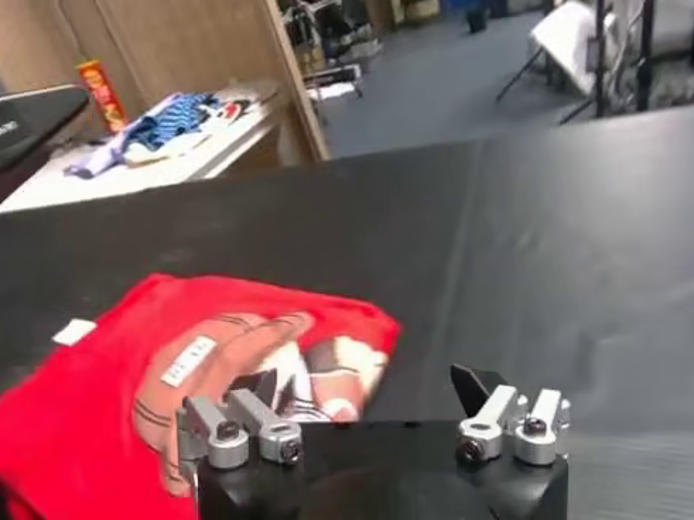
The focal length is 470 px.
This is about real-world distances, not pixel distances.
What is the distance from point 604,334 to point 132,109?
65.28 inches

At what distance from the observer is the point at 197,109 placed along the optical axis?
1.042 m

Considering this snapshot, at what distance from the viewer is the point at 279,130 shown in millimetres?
1268

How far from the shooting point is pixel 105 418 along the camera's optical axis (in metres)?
0.289

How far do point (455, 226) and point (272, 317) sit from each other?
0.200 meters

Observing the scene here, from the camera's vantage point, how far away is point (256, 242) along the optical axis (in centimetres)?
51.8

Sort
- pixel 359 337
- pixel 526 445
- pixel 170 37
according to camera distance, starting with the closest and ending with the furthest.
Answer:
pixel 526 445
pixel 359 337
pixel 170 37

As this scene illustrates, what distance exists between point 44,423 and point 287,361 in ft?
0.560

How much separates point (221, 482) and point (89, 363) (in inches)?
9.86

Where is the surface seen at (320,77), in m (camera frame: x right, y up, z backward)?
(-0.282, 1.912, -4.888)

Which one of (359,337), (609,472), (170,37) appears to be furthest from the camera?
(170,37)

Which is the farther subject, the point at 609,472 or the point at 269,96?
the point at 269,96

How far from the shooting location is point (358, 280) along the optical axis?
1.326ft

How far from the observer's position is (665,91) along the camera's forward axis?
2476 mm

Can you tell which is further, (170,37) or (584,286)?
(170,37)

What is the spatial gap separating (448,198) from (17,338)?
468 millimetres

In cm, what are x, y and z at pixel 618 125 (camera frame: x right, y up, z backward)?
(30.1, 14.9, -51.6)

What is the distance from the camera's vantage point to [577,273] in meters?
0.336

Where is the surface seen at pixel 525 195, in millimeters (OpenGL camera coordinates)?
(171, 62, -447)

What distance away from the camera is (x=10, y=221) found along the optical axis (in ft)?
2.856

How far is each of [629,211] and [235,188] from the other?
50.2cm

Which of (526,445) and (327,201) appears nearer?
(526,445)

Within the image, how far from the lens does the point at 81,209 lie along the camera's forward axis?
804 mm
